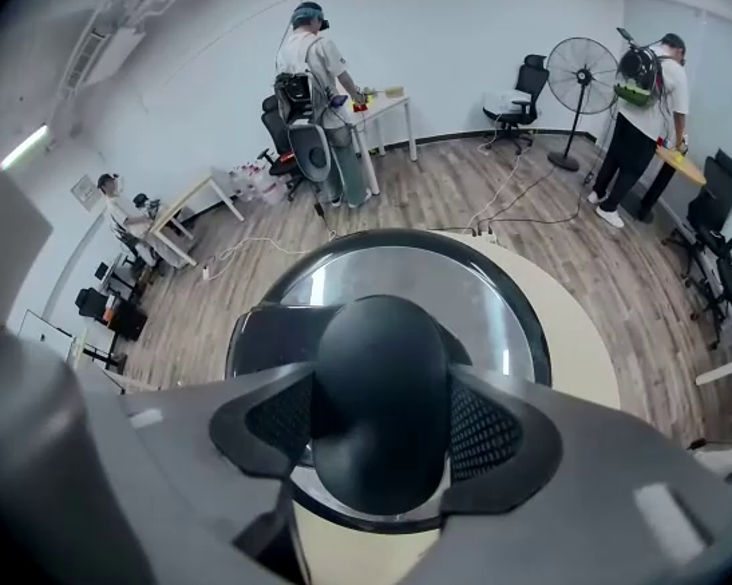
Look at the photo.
Measured in 3D, the distance from pixel (402, 189) to pixel (513, 208) is 3.6 ft.
The distance from the camera to pixel (402, 189) exceeds that to pixel (513, 208) by 1.6 ft.
The straight-line distance between pixel (517, 142) and pixel (391, 153) is 5.5 ft.
Pixel (375, 137) lies at roughly 7.4 ft from the camera.
From the lens, pixel (482, 123) is about 6.3 ft away.
From pixel (375, 137) to pixel (375, 145) it is 0.4 ft.
The range from the camera to pixel (517, 142) is 5.6 ft.
The depth of pixel (375, 145) is 7.7 ft.
